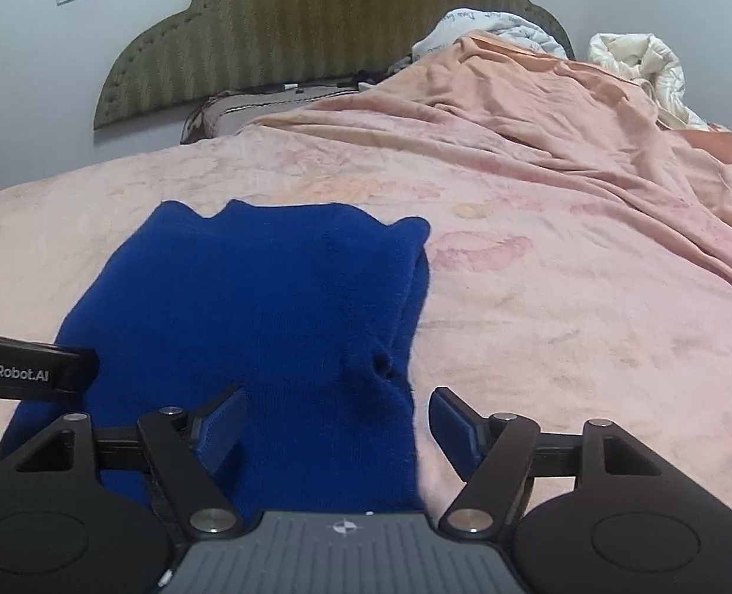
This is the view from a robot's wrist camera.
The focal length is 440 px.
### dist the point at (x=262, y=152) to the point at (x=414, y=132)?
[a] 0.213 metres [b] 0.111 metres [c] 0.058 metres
a

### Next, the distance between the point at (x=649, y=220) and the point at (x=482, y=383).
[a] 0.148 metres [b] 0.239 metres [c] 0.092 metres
b

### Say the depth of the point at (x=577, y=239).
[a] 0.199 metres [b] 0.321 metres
b

